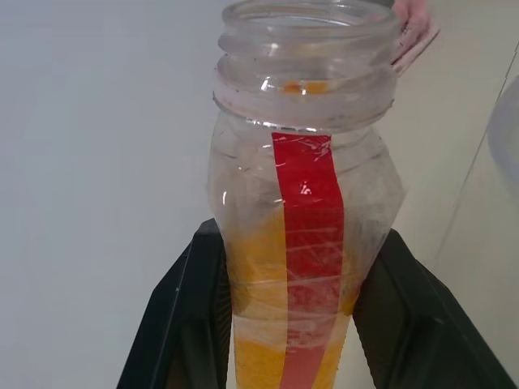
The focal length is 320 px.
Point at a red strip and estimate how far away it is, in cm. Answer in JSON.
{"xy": [310, 190], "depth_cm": 7.1}
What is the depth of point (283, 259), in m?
0.066
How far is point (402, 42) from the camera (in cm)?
49.0
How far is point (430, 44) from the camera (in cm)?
50.3
